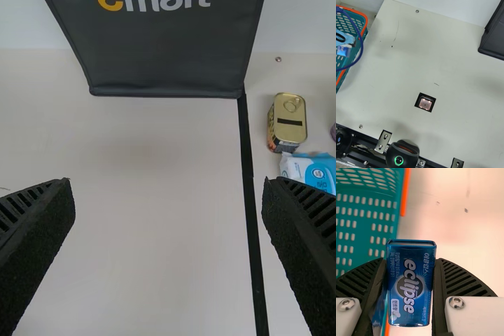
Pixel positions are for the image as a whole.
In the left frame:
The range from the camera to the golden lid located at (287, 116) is 46.2 cm.
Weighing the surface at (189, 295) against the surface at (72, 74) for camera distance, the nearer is the surface at (189, 295).
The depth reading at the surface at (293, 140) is 44.1 cm.
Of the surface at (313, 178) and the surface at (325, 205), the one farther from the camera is the surface at (313, 178).
